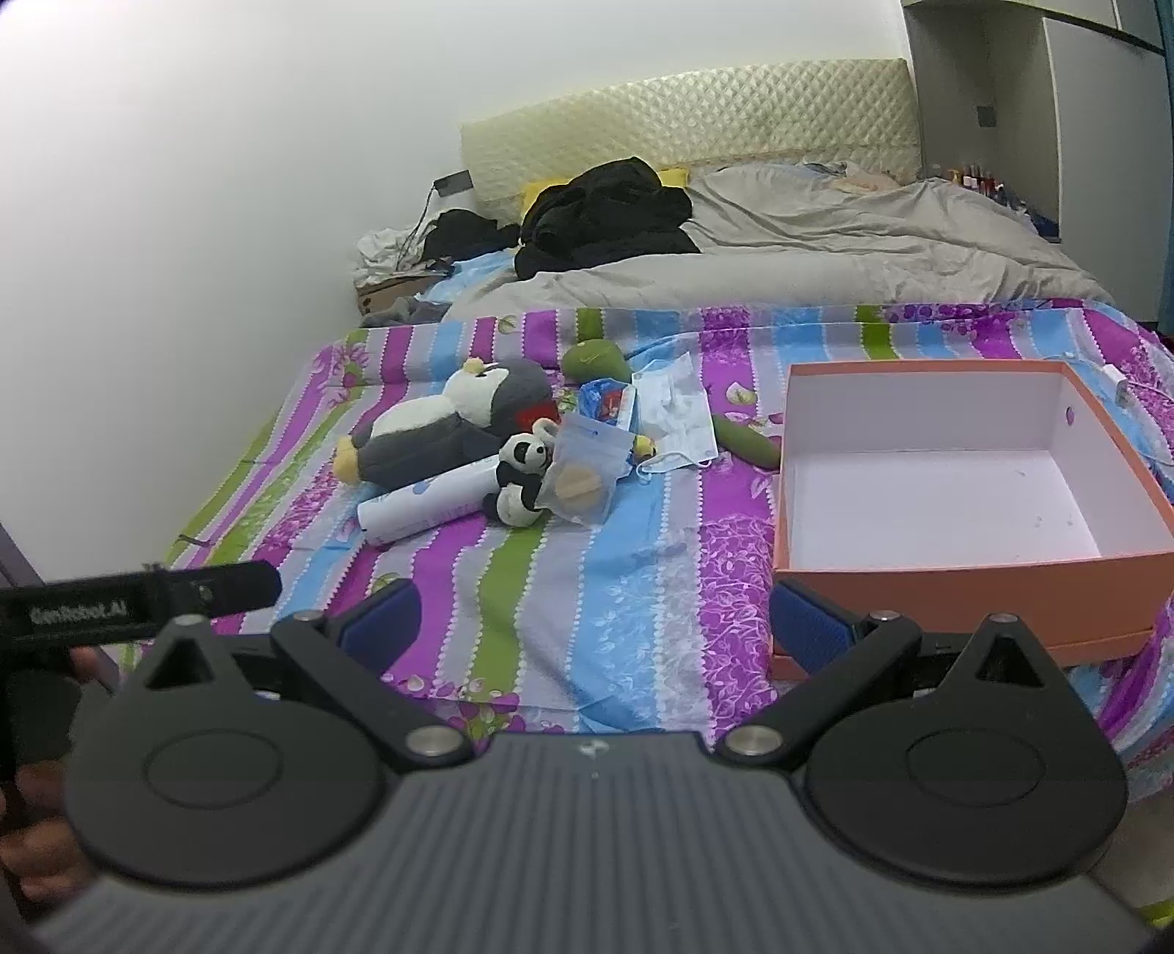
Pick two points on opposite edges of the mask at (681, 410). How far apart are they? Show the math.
True size ≈ 9.1 cm
Edge pixels: (638, 420), (708, 405)
Apparent size = sqrt((708 - 638)^2 + (420 - 405)^2) = 72 px
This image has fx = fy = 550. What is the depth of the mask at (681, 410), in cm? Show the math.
Distance = focal length * true size / apparent size = 550 * 9.1 / 72 = 69.5 cm
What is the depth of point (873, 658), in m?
0.071
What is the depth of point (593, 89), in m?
1.798
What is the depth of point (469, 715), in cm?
42.3
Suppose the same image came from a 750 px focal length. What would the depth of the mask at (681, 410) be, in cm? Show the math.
Distance = focal length * true size / apparent size = 750 * 9.1 / 72 = 94.8 cm
